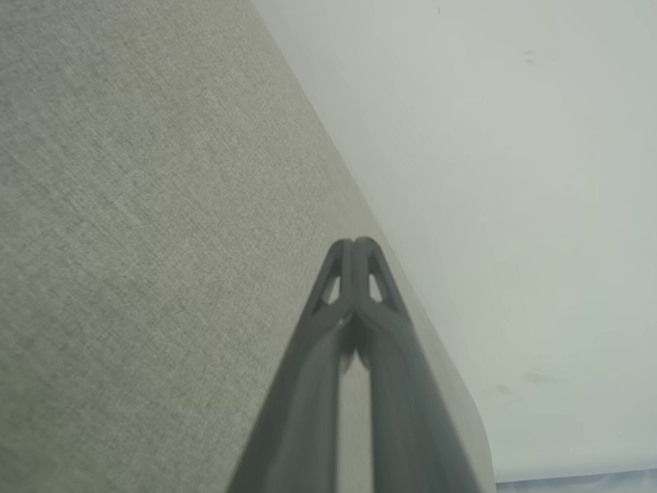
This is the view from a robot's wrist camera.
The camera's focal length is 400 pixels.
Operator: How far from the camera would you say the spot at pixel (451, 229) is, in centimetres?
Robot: Seen from the camera, the spot at pixel (451, 229) lies at a depth of 69.9 centimetres.
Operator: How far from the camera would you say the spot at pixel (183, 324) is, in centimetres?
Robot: Seen from the camera, the spot at pixel (183, 324) lies at a depth of 18.9 centimetres.
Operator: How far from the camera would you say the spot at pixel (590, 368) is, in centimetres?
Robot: Seen from the camera, the spot at pixel (590, 368) lies at a depth of 84.4 centimetres.
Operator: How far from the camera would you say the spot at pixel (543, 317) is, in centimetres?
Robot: Seen from the camera, the spot at pixel (543, 317) lies at a depth of 78.2 centimetres.
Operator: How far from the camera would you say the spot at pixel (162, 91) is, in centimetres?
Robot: Seen from the camera, the spot at pixel (162, 91) lies at a depth of 21.2 centimetres.
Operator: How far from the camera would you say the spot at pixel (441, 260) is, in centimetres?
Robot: Seen from the camera, the spot at pixel (441, 260) lies at a depth of 74.7 centimetres.
